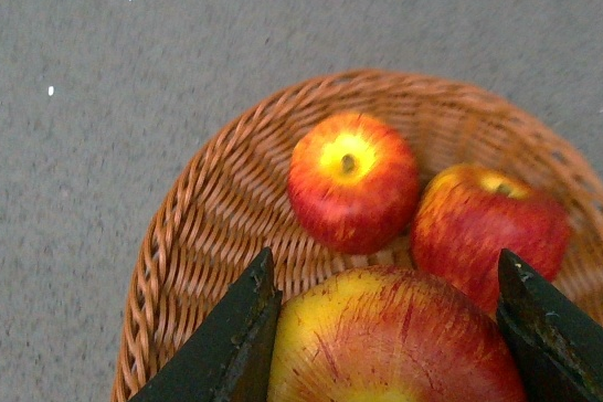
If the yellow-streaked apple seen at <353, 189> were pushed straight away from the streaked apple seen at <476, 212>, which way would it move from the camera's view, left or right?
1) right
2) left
2)

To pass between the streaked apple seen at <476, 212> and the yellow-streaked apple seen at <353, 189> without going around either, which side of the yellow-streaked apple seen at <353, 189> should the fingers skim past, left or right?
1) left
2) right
2)

